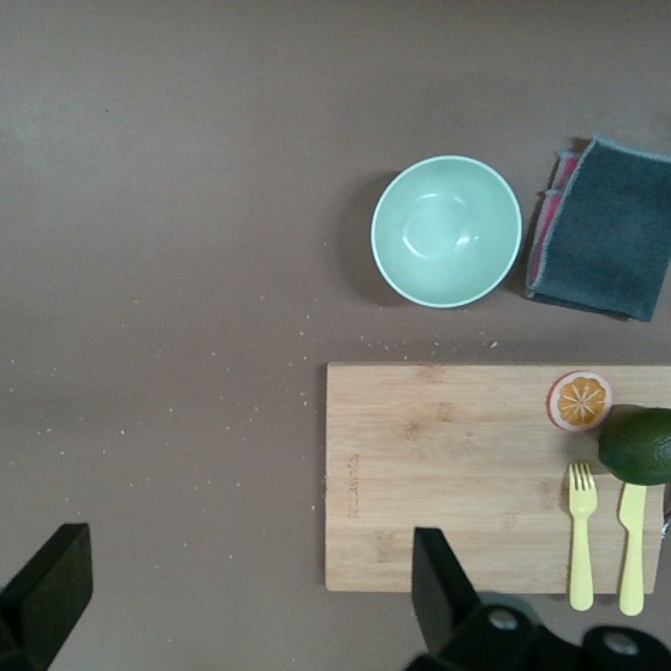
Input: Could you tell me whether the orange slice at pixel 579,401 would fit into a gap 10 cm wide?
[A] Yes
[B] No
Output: [A] Yes
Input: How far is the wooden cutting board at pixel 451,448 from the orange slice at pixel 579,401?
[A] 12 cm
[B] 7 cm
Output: [A] 12 cm
